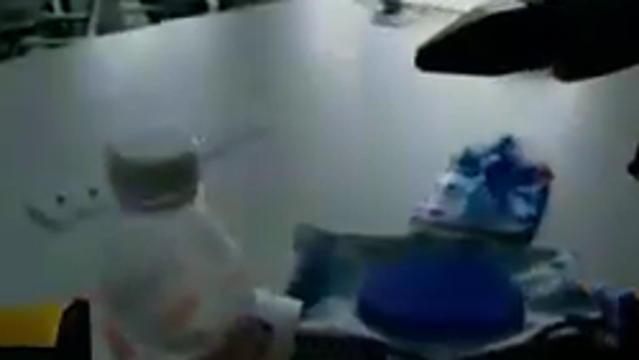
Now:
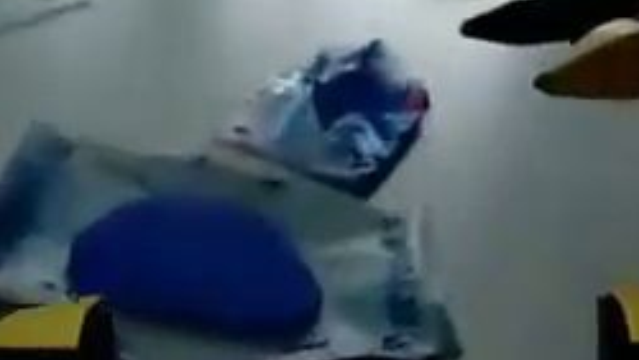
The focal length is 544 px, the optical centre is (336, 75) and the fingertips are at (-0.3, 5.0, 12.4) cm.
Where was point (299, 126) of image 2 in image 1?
[476, 204]
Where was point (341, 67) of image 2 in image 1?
[488, 159]
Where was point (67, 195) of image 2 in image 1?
[342, 268]
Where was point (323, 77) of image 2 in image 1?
[482, 167]
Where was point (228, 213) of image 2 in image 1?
[458, 262]
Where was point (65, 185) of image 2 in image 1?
[339, 261]
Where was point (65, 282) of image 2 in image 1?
[359, 319]
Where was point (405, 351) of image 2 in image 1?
[582, 317]
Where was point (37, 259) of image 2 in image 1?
[337, 309]
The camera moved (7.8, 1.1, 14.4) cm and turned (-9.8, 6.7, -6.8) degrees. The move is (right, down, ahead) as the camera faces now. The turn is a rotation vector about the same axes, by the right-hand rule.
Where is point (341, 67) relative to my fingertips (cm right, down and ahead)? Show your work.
Match in image 1: (488, 159)
Lens distortion: too large to triangulate
Depth ≈ 37.8 cm
Right of the camera = (x - centre x) × depth / focal length = (341 - 336) × 37.8 / 544 = 0.3 cm
Down from the camera = (y - centre y) × depth / focal length = (67 - 75) × 37.8 / 544 = -0.6 cm
Offset = (right, down, depth) - fingertips = (0.3, -0.6, 37.8) - (-0.3, 5.0, 12.4) = (0.6, -5.6, 25.4) cm
Would closing now pinch that exact spot? no
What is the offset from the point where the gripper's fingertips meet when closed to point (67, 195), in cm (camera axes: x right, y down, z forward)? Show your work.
Match in image 1: (342, 268)
Lens distortion: too large to triangulate
Depth ≈ 23.6 cm
Right of the camera ≈ -13.1 cm
Down from the camera ≈ 5.8 cm
Offset = (right, down, depth) - fingertips = (-13.1, 5.8, 23.6) - (-0.3, 5.0, 12.4) = (-12.8, 0.8, 11.2) cm
Would closing now pinch that exact spot? no
